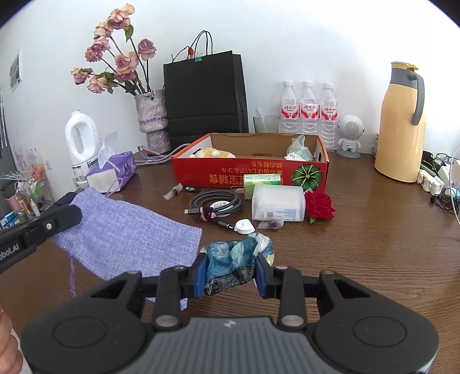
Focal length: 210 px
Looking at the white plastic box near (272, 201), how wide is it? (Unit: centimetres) 8.3cm
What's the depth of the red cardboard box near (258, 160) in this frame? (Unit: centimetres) 39.9cm
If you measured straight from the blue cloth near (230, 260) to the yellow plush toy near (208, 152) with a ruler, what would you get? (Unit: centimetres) 34.8cm
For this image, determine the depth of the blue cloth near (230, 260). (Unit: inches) 5.1in
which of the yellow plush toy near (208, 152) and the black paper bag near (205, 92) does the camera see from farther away the black paper bag
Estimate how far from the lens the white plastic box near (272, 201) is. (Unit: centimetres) 32.6cm
